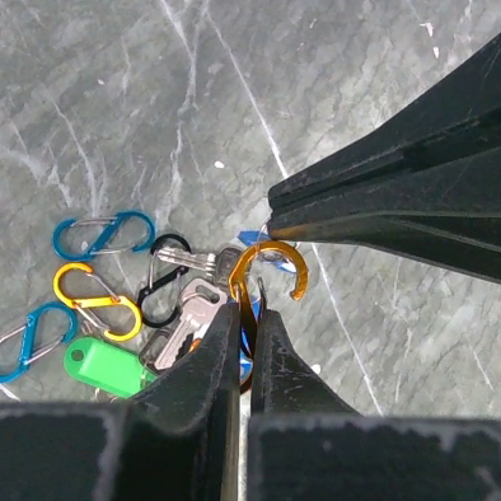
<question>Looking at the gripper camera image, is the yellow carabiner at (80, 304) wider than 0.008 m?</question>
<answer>Yes.</answer>
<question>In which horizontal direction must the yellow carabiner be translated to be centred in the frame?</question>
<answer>right</answer>
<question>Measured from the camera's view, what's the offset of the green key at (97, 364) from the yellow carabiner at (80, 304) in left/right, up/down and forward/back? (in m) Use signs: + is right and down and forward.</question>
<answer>0.008, 0.031, 0.001</answer>
